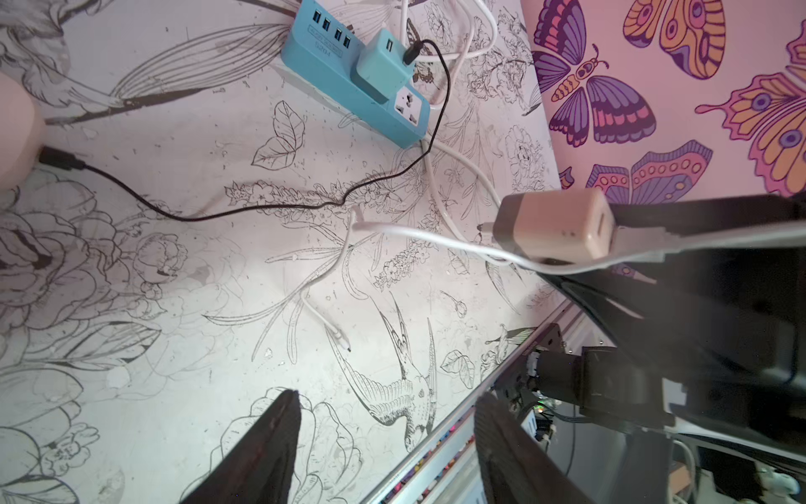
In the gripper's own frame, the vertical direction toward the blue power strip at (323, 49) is up.
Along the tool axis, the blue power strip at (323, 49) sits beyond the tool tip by 23.6 cm.
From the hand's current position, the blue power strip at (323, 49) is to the left.
